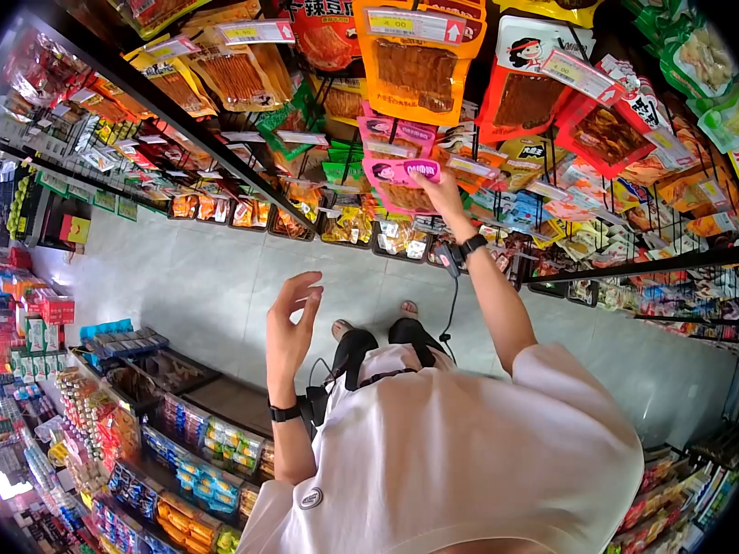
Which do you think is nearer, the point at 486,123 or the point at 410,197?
the point at 486,123

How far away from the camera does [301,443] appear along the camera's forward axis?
399mm

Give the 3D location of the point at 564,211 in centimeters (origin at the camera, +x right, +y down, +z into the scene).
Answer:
(54.3, -18.1, 64.1)

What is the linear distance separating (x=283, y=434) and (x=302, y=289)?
23.6 cm

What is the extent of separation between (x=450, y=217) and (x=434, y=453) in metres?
0.415

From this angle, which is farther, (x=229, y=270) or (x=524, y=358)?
(x=229, y=270)

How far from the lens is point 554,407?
0.233 meters

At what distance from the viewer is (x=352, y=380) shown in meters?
0.528

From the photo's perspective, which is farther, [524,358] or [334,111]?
[334,111]

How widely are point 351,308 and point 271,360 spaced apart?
4.281ft

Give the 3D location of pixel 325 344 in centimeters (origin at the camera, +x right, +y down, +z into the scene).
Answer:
(-26.8, 41.5, 170.8)

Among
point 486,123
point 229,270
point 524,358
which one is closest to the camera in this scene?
point 524,358

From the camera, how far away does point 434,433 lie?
0.283 m

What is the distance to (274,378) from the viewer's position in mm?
375

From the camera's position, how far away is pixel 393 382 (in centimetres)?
44.1

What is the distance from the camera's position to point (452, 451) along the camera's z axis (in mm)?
242

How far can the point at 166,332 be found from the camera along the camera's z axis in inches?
72.63

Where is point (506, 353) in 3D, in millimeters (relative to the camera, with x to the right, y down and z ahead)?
(241, 134, 444)

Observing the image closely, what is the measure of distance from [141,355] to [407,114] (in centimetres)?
219.3

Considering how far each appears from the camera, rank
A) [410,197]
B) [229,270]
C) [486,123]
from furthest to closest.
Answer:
[229,270], [410,197], [486,123]

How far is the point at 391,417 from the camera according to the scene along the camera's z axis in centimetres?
34.0

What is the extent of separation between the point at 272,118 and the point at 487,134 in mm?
534

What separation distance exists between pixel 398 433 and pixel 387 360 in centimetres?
25.1
